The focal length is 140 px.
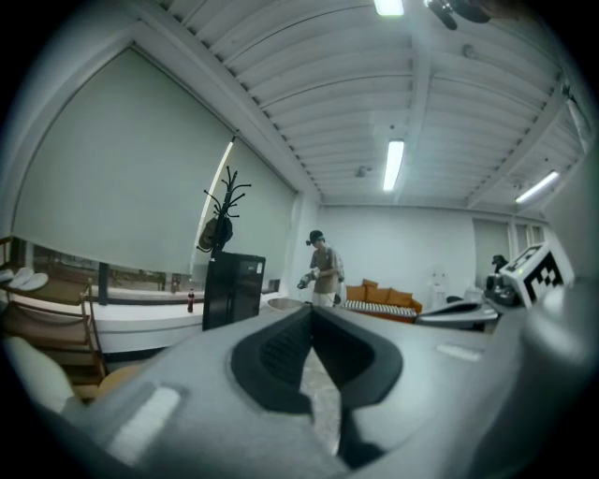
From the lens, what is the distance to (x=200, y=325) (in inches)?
40.59

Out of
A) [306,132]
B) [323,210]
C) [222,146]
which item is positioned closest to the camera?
[222,146]

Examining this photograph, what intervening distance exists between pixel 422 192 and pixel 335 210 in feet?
6.776

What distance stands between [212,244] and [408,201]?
3589 mm

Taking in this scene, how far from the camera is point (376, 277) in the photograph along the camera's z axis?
2777 millimetres

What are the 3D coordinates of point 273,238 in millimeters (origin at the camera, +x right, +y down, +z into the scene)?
(-541, 56, 2367)

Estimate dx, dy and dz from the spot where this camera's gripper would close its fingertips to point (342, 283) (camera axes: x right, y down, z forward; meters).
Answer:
(0.512, 0.648, 1.804)

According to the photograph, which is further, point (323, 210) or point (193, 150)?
point (323, 210)

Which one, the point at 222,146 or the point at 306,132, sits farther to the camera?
the point at 306,132

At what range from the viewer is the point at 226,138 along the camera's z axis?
139.1 centimetres

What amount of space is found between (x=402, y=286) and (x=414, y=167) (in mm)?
2295

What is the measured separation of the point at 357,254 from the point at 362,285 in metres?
0.690

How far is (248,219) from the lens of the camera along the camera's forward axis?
1839mm

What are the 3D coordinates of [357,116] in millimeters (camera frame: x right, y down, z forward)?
(627, -1447, 1365)

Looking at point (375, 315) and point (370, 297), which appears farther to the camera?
point (370, 297)

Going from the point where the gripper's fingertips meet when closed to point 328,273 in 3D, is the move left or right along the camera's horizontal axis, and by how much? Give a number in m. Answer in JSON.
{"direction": "right", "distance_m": 0.277}

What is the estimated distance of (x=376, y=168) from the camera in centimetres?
221.4

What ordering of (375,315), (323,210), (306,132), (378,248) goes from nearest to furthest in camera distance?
(306,132)
(375,315)
(378,248)
(323,210)

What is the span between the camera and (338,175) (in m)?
2.641

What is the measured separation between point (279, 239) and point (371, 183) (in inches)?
85.15

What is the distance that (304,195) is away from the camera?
9.552 feet

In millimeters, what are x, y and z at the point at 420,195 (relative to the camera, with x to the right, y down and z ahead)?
(2535, -857, 2548)

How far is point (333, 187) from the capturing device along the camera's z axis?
313.2cm

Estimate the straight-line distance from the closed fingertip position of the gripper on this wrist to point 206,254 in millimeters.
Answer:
1637

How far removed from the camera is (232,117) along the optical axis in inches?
51.06

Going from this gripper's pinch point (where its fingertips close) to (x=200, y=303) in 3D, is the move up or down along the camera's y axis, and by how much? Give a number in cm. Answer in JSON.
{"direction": "down", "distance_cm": 71.7}

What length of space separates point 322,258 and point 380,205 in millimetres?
2241
